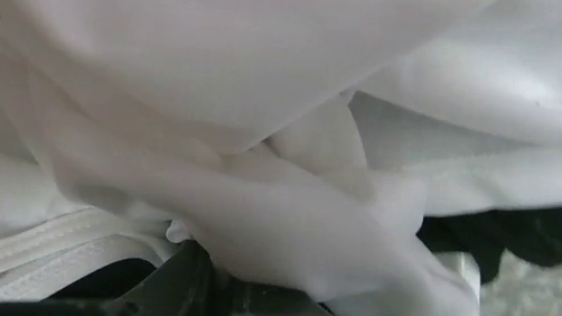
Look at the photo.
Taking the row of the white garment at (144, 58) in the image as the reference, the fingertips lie below it.
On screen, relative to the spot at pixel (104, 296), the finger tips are higher.
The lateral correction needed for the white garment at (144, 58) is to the left.
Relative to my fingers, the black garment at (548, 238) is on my right.
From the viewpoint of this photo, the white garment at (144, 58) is 10.1 centimeters away.
